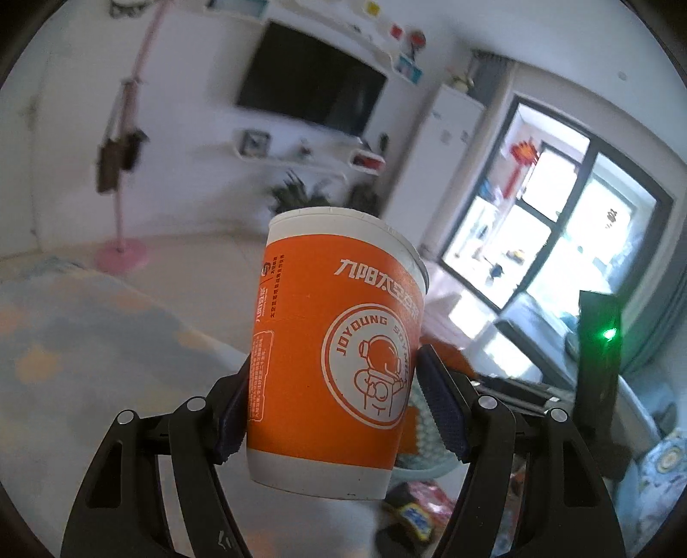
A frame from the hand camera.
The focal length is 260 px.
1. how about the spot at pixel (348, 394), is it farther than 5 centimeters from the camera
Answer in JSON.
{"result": true}
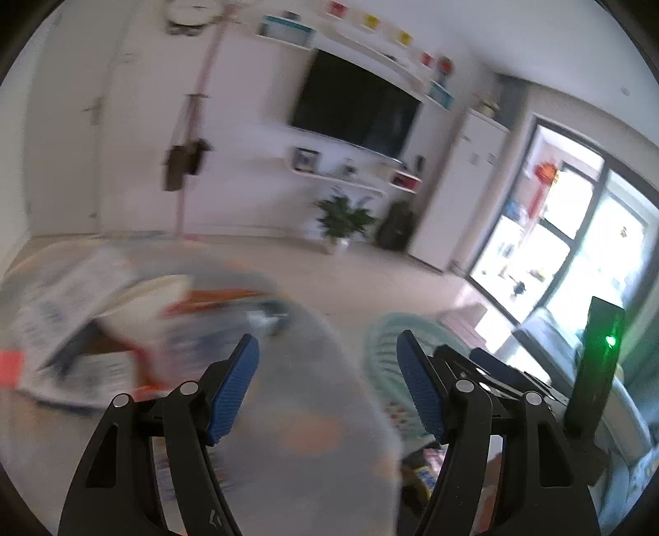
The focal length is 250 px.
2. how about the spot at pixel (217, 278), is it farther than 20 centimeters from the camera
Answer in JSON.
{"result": true}
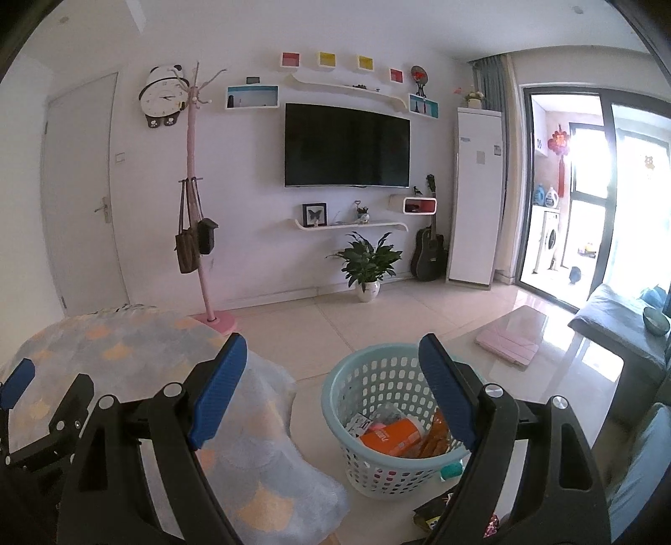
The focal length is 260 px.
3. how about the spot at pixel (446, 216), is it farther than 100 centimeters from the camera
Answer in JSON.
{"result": true}
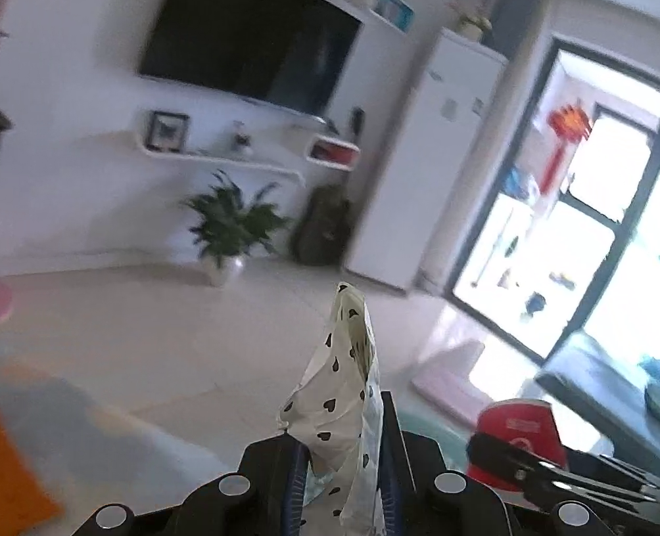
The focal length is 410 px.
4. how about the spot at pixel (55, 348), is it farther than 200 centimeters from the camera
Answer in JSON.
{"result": false}
